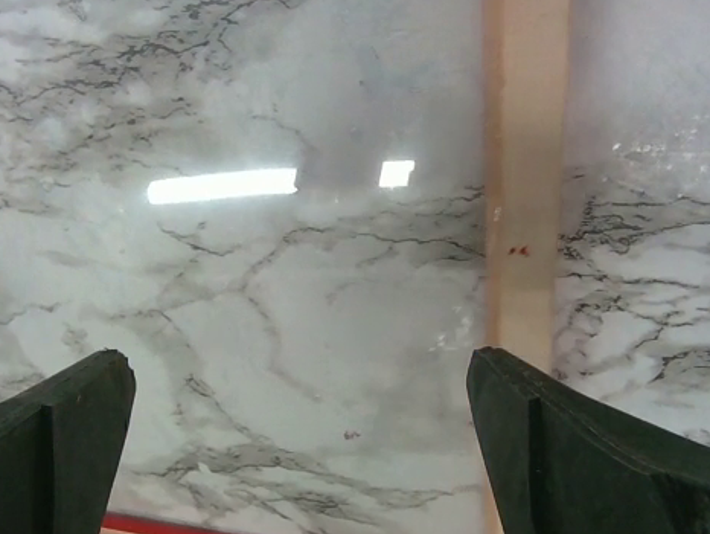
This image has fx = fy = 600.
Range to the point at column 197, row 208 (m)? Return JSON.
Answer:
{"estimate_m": 0.214}
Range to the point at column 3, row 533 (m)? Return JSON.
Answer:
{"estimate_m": 0.085}
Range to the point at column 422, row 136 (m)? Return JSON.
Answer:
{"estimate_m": 0.182}
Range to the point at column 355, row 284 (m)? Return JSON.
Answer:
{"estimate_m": 0.212}
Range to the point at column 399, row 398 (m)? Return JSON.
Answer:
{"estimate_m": 0.230}
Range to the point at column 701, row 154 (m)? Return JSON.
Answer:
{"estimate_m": 0.166}
